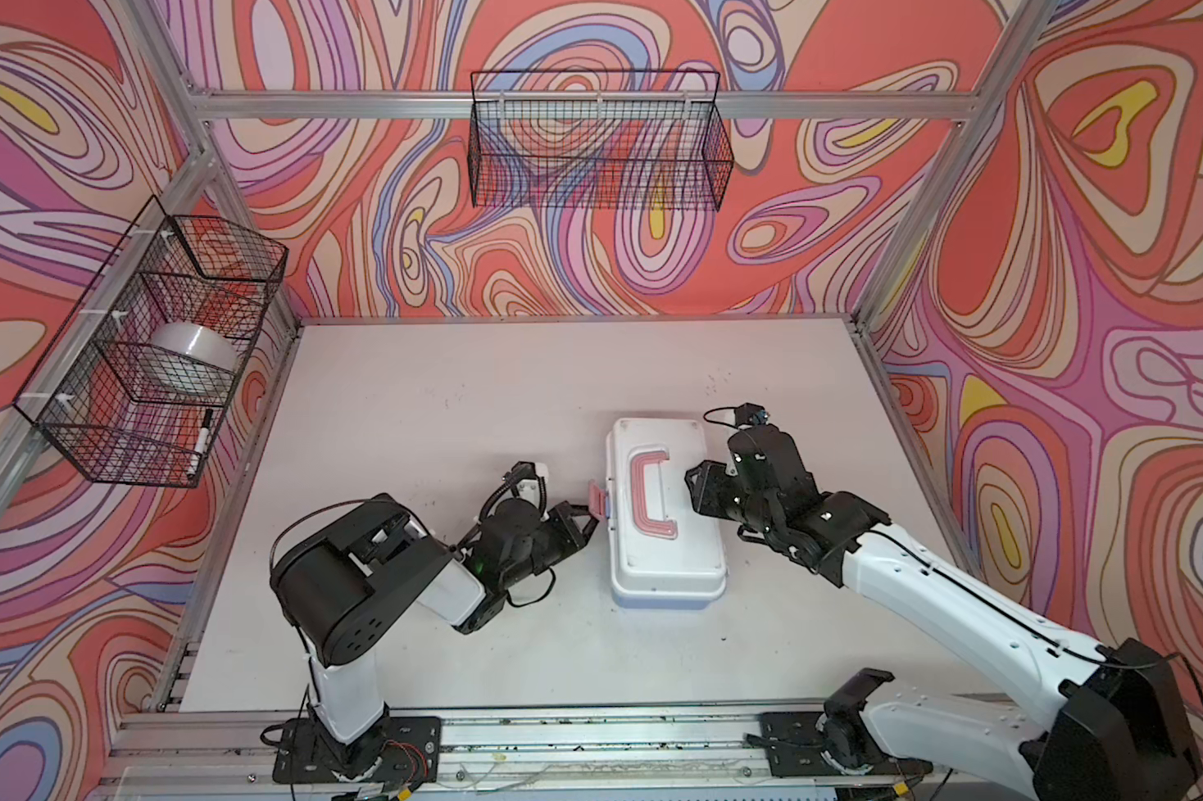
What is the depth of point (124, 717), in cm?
76.9
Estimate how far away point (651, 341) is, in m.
1.256
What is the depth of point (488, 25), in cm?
86.7
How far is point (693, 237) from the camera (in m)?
1.148
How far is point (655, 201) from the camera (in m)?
1.089
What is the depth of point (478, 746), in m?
0.760
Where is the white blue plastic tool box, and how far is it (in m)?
(665, 553), 0.790 m
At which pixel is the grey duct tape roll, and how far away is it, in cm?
(206, 345), 75.1 cm
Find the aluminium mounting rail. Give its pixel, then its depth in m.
(685, 750), 0.758 m
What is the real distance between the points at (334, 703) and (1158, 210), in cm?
101.5
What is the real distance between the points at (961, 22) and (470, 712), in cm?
116.3
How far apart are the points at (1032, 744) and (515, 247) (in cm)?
97.9
